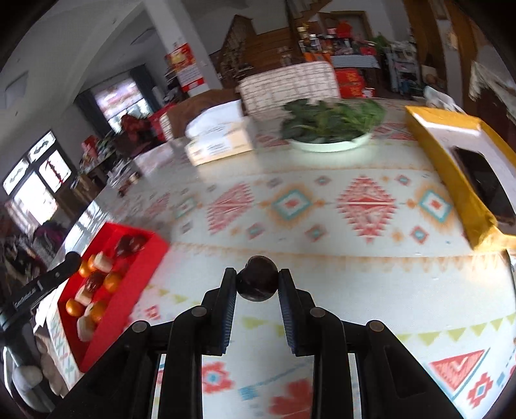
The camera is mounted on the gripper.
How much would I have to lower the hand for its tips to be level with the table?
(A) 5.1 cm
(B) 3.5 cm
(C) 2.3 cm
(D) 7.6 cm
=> A
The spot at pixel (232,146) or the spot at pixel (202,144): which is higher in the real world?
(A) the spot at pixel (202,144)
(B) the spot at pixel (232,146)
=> A
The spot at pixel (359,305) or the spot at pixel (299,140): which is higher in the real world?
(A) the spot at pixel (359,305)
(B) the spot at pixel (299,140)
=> B
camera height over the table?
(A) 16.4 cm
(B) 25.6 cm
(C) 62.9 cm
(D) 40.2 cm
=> A
